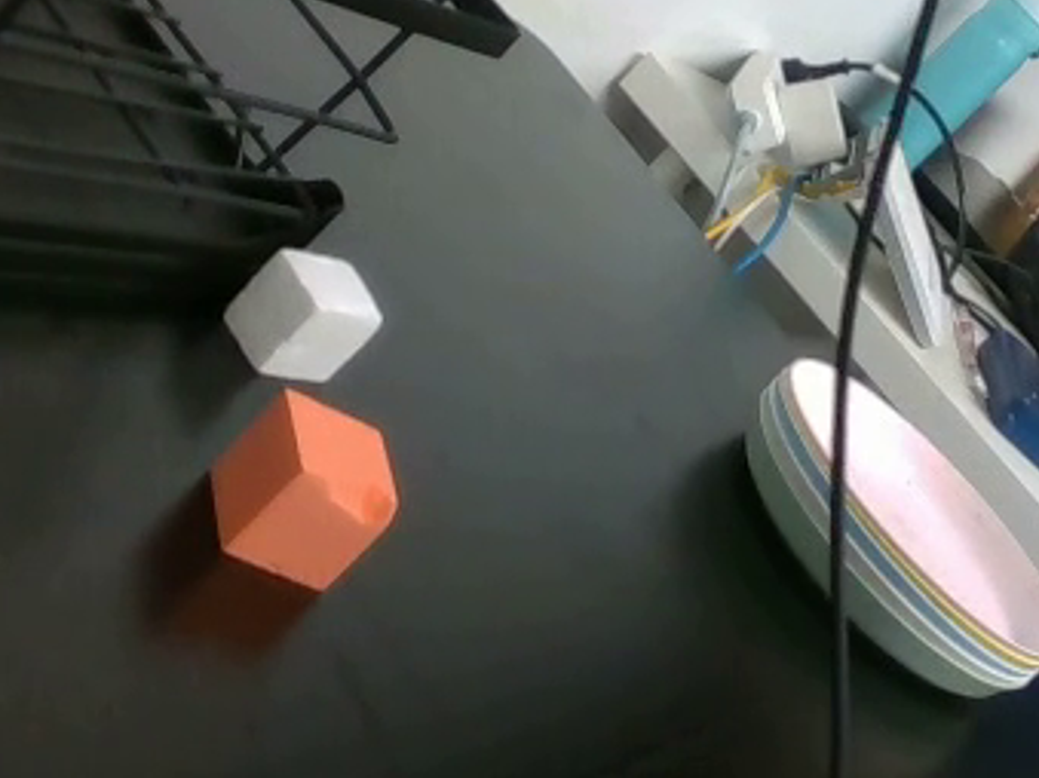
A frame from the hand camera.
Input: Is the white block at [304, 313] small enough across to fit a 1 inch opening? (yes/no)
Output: No.
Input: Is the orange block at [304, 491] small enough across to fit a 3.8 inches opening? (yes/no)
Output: Yes.
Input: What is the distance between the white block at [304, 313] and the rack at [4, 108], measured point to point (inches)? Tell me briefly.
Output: roughly 4.6 inches
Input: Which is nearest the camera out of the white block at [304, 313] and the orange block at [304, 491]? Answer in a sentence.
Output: The orange block is the nearer one.
